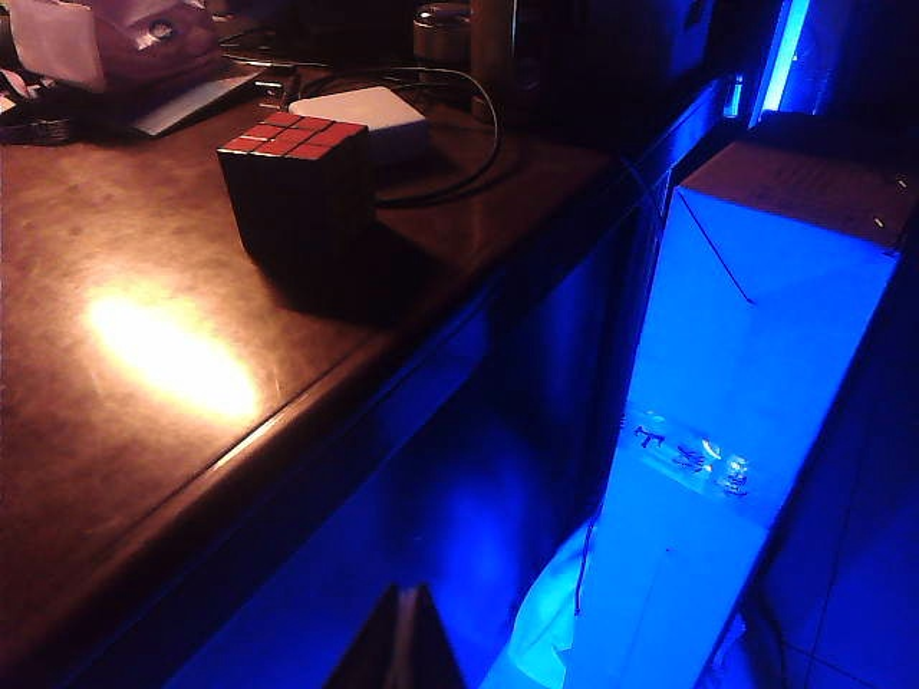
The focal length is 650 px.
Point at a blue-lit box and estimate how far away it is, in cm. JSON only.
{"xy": [777, 261], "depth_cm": 34.8}
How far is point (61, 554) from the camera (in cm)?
21.2
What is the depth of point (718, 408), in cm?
41.6
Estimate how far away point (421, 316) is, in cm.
32.1
